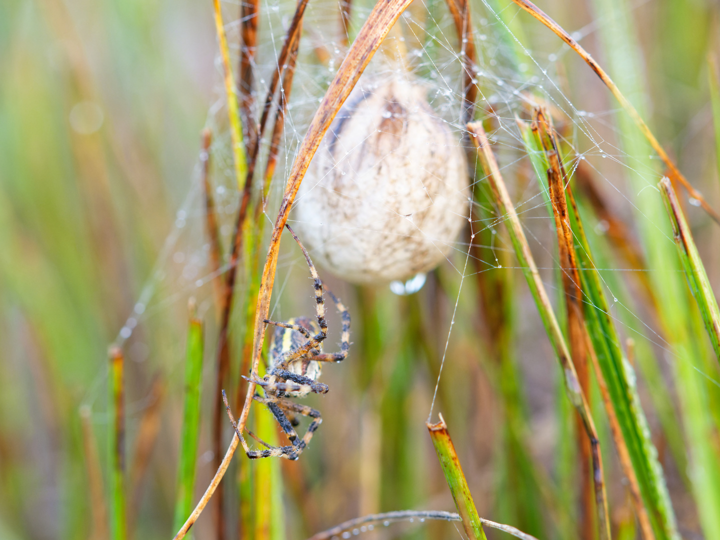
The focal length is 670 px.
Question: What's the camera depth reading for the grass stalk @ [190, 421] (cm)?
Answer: approximately 8.2 centimeters

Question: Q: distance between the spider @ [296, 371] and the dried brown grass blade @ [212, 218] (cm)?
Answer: approximately 2.5 centimeters

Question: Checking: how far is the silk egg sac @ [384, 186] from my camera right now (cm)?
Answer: approximately 7.7 centimeters

